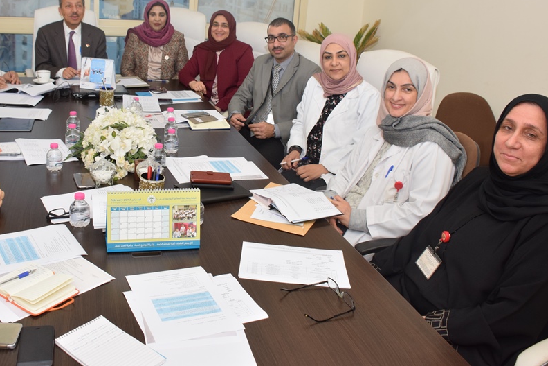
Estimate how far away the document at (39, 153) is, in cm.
230.5
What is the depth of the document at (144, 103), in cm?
312.1
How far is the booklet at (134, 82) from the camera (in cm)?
371.9
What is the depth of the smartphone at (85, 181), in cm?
199.7
